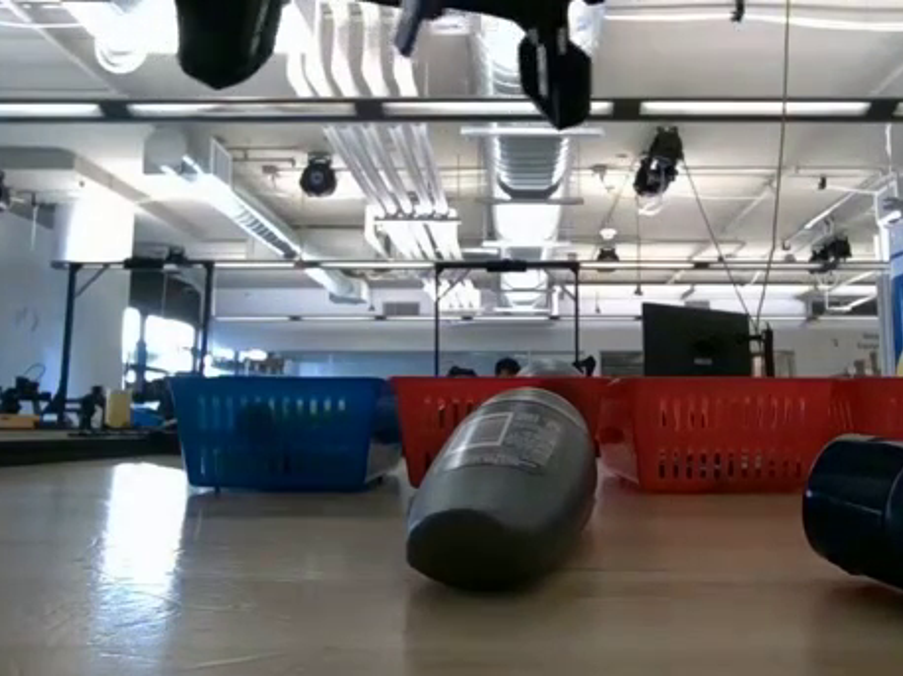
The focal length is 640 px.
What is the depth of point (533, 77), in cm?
41.8
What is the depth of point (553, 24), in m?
0.368
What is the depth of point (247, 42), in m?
0.355
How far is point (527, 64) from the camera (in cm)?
41.1
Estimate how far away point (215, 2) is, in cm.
31.0
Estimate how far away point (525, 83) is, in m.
0.419
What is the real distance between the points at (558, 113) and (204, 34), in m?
0.189
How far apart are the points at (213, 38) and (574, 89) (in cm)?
19.0
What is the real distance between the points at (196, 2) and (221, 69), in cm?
2.9
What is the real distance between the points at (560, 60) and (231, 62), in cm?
18.4
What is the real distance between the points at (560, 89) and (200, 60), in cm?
18.9
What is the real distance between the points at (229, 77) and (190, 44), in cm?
2.1
